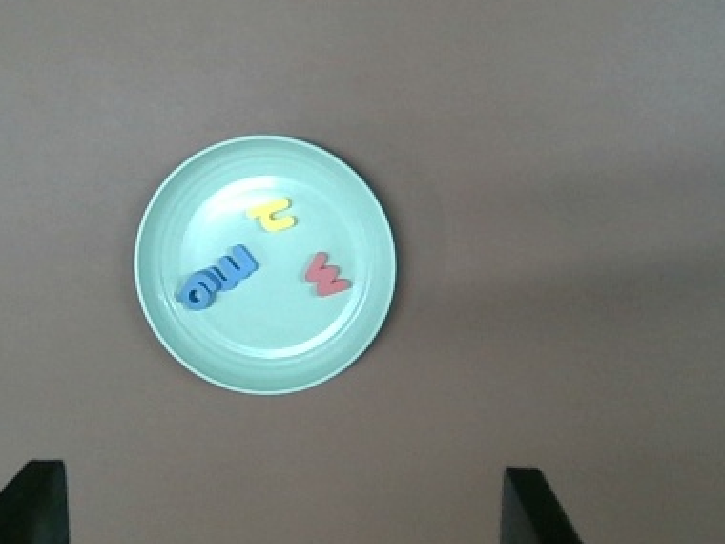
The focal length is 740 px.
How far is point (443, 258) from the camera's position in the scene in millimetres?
589

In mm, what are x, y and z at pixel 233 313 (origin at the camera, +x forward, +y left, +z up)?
(588, 103, -33)

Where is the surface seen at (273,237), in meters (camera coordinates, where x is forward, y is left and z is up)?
(0.580, 0.070, 0.028)

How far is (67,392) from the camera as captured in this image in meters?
0.602

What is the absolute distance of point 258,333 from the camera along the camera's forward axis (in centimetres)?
59.1

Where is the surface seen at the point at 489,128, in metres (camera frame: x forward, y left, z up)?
(0.574, -0.098, 0.112)

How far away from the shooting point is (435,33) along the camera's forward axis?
56.2 cm

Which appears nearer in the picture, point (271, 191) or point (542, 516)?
point (542, 516)

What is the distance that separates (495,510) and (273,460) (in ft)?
0.608

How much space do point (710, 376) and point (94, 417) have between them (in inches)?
19.64

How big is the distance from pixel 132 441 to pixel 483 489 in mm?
290

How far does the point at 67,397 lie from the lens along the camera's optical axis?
602mm

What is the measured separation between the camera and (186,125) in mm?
570

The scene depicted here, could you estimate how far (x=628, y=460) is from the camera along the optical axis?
616 mm

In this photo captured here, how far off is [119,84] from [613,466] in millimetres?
500

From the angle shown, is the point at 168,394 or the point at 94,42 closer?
the point at 94,42

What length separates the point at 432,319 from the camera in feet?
1.955

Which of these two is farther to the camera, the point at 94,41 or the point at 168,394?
the point at 168,394

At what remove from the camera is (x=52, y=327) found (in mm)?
593

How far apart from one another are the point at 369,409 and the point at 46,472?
47.5 centimetres

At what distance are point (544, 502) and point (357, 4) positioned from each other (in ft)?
1.606
